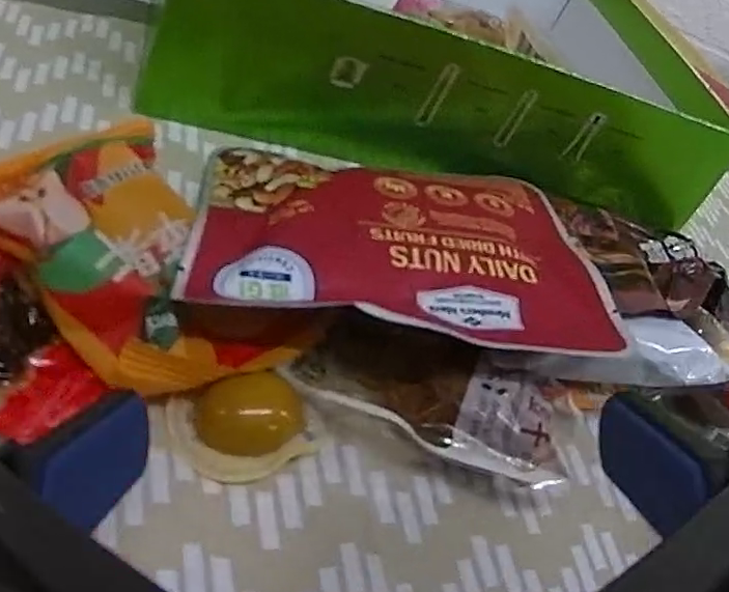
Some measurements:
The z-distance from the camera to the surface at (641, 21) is 41.9 centimetres.
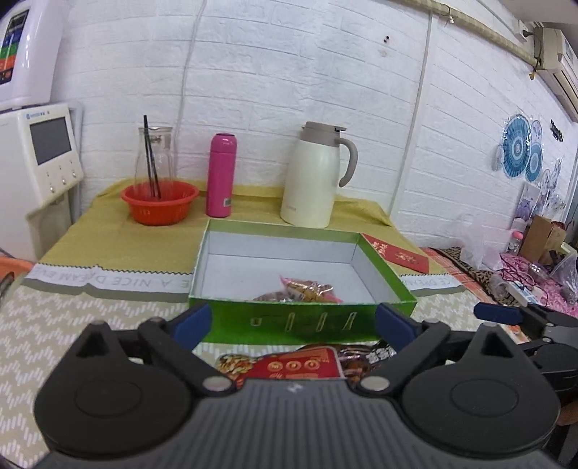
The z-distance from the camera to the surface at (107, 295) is 30.1 centimetres.
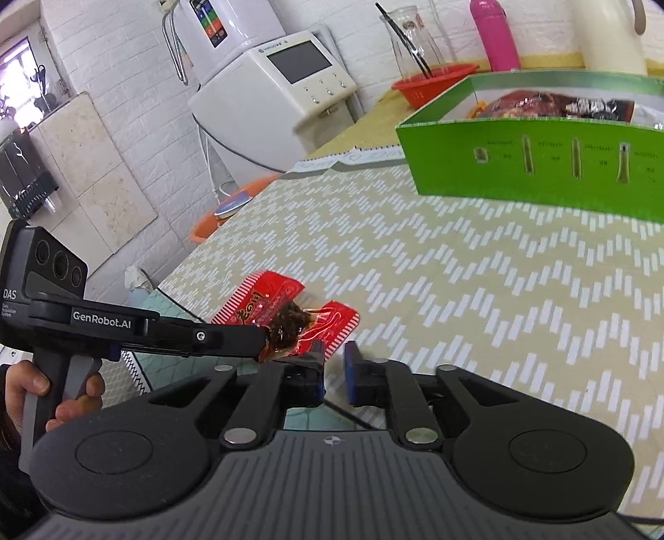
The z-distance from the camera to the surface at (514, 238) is 18.1 centimetres.
